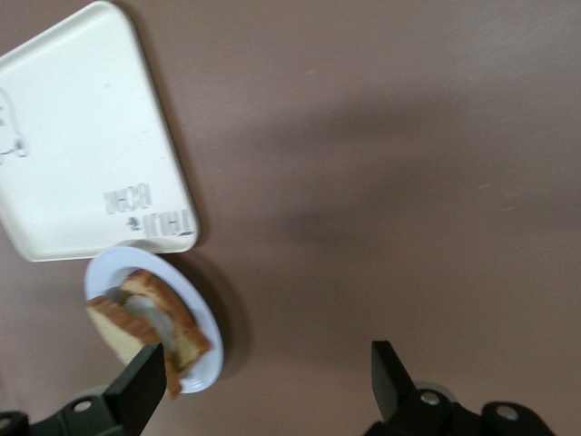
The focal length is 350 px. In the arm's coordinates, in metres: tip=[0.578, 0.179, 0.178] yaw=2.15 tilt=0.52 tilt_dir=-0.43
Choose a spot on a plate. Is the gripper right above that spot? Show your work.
Plate: at (119, 268)
Spot straight below the gripper: (365, 217)
Error right in the picture ≈ -0.299 m
Error up in the picture ≈ -0.105 m
Picture right, in the arm's axes = (cos(yaw), sin(yaw)) = (cos(2.15), sin(2.15)) = (-0.547, 0.837)
Picture up, in the arm's axes = (-sin(yaw), cos(yaw)) = (-0.837, -0.547)
Move = error right × picture right + error up × picture up = -0.299 × (-0.547, 0.837) + (-0.105) × (-0.837, -0.547) = (0.251, -0.193) m
Goal = tip + move = (0.578, 0.179) + (0.251, -0.193) = (0.829, -0.014) m
Length of the move = √(0.251² + (-0.193)²) = 0.317 m
Lined up (within 0.02 m)? 0.317 ≥ 0.02, so no
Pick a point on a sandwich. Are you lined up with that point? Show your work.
Sandwich: at (153, 312)
Spot straight below the gripper: (365, 217)
Error right in the picture ≈ -0.235 m
Error up in the picture ≈ -0.144 m
Picture right, in the arm's axes = (cos(yaw), sin(yaw)) = (cos(2.15), sin(2.15)) = (-0.547, 0.837)
Picture up, in the arm's axes = (-sin(yaw), cos(yaw)) = (-0.837, -0.547)
Move = error right × picture right + error up × picture up = -0.235 × (-0.547, 0.837) + (-0.144) × (-0.837, -0.547) = (0.249, -0.118) m
Goal = tip + move = (0.578, 0.179) + (0.249, -0.118) = (0.827, 0.061) m
Length of the move = √(0.249² + (-0.118)²) = 0.276 m
Lined up (within 0.02 m)? 0.276 ≥ 0.02, so no
